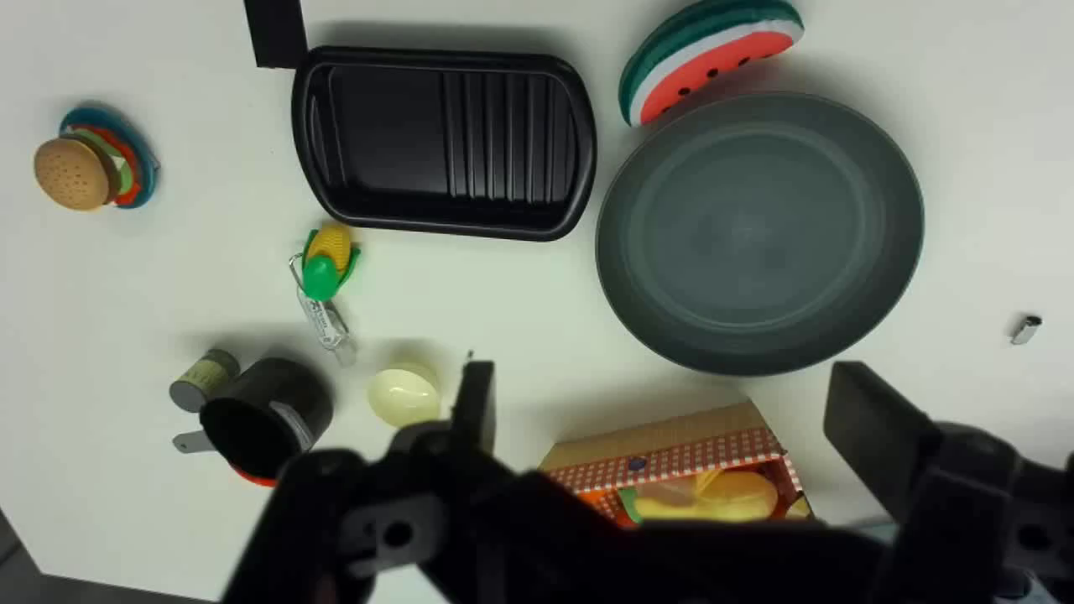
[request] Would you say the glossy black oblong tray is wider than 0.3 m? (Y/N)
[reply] N.
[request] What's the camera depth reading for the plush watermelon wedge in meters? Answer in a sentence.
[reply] That's 0.410 m.
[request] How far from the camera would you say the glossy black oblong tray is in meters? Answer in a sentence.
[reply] The depth is 0.529 m.
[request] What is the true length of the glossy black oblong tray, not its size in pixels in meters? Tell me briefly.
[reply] Roughly 0.256 m.
